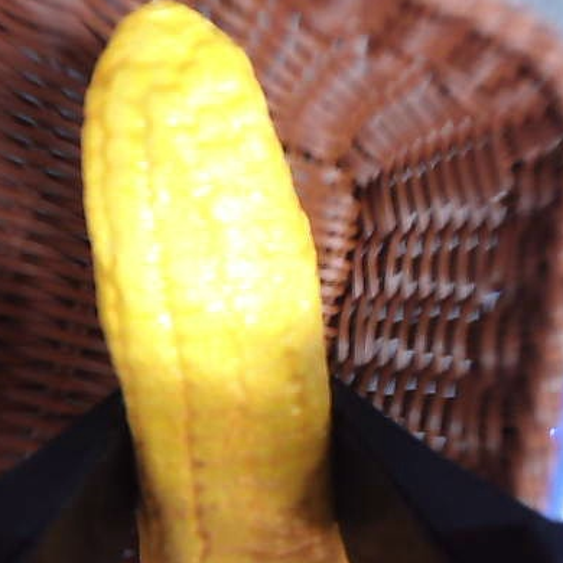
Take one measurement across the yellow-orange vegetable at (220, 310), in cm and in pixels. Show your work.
Real size ≈ 3.5 cm
Opposite edges: (103, 326), (319, 298)
Size in pixels = √((319 - 103)² + (326 - 298)²) = 218 px
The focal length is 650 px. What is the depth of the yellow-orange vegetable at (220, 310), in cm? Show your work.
Distance = focal length · real size / size in pixels = 650 · 3.5 / 218 = 10.4 cm
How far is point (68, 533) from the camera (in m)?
0.089
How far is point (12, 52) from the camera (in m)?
0.191
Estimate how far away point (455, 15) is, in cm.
17.7
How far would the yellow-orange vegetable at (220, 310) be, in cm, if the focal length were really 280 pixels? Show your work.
Distance = focal length · real size / size in pixels = 280 · 3.5 / 218 = 4.5 cm
